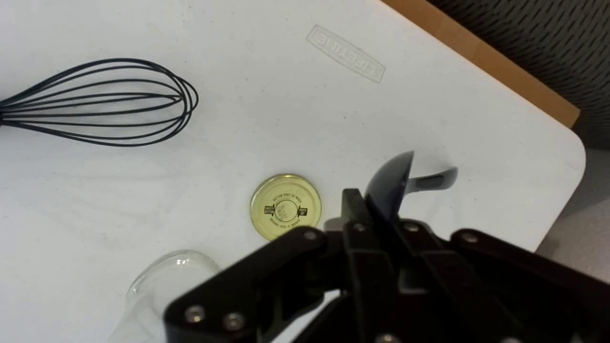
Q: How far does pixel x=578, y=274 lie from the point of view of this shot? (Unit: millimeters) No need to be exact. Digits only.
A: 103
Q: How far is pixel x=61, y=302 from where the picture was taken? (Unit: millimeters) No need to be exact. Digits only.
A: 316
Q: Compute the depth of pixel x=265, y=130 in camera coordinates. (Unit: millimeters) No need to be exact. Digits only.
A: 310
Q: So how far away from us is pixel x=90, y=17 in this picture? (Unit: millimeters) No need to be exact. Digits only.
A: 265
